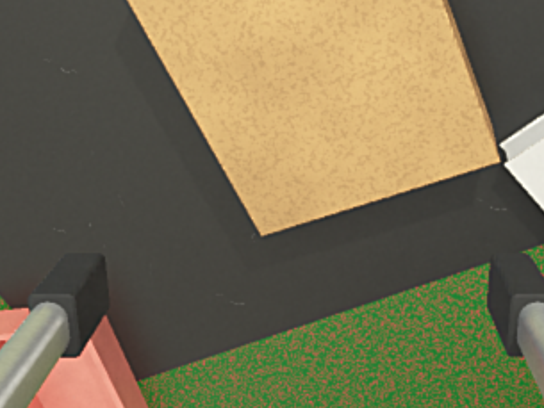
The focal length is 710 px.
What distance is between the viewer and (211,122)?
1.252 feet

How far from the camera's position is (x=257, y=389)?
558 mm

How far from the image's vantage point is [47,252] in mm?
512

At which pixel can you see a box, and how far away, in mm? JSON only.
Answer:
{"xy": [320, 52], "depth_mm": 350}

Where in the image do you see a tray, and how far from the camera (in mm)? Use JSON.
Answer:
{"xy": [79, 399], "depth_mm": 587}

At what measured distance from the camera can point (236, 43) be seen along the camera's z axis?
0.355 meters

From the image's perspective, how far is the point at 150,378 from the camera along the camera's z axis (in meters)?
0.569

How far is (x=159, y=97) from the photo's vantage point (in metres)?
0.431
